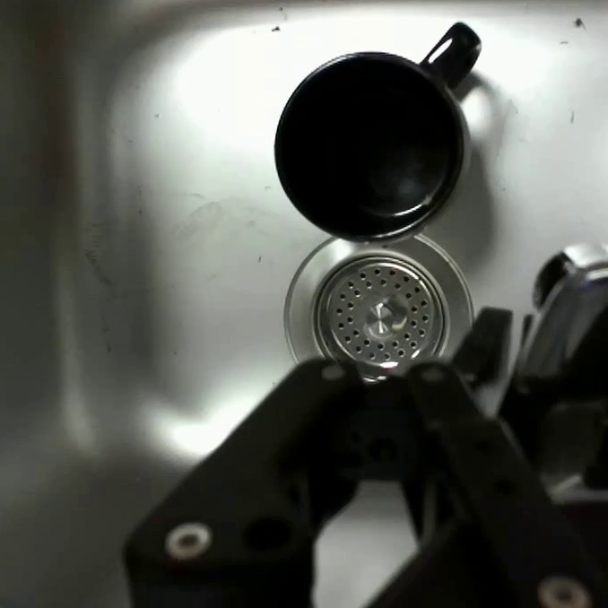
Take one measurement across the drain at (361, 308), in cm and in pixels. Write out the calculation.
Actual size ~ 12.4 cm
Edge pixels: (285, 312), (471, 304)
Size in pixels = sqrt((471 - 285)**2 + (312 - 304)**2) = 186 px
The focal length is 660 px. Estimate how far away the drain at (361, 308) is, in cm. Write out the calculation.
Distance = focal length * actual size / size in pixels = 660 * 12.4 / 186 = 44.0 cm
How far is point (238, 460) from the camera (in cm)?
9.9
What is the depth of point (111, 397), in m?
0.437
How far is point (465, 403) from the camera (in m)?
0.116
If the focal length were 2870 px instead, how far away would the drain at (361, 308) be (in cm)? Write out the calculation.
Distance = focal length * actual size / size in pixels = 2870 * 12.4 / 186 = 191.3 cm
